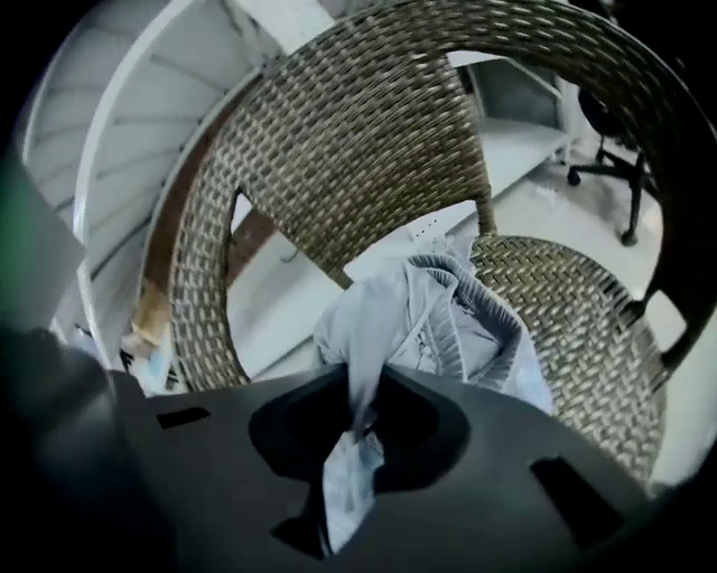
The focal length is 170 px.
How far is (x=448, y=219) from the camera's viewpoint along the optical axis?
486mm

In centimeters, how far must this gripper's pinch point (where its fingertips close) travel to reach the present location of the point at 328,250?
16.3

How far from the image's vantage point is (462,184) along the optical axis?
16.6 cm

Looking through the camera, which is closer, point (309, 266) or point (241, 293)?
point (309, 266)

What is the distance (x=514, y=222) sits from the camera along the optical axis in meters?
0.522

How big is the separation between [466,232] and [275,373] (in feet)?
4.114

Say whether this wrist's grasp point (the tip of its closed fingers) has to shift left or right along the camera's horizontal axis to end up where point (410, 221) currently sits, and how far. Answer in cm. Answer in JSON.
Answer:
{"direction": "right", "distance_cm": 7.0}

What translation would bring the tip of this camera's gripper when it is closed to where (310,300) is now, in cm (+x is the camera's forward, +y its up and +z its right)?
(61.6, -2.1, -22.6)

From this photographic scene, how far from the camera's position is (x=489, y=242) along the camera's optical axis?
19.6cm

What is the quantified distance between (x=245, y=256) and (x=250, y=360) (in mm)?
694

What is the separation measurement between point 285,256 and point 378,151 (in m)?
1.014

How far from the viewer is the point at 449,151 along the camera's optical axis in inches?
5.68

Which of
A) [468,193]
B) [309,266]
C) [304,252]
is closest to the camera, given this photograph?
[468,193]

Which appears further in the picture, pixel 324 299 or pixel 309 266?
pixel 309 266

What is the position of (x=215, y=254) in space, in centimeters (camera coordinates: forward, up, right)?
(17.1, 3.7, -18.7)

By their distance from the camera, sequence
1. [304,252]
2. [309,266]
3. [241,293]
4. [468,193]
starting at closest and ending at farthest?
[468,193] < [304,252] < [309,266] < [241,293]

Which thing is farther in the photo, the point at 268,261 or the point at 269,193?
the point at 268,261

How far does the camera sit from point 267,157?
15.4cm

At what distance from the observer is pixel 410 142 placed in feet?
0.484

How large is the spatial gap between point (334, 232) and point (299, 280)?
68.8 cm

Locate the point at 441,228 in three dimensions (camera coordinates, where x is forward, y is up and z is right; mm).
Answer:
(496, 176, 251)

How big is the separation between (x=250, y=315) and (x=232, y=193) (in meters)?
1.074

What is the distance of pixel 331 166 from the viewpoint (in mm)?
170

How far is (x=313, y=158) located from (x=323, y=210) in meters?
0.064

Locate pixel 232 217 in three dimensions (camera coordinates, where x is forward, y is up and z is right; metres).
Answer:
(0.172, 0.083, -0.164)

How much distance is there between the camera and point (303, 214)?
0.196 meters

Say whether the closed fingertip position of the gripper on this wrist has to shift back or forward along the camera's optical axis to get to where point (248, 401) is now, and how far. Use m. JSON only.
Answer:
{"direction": "back", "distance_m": 0.059}
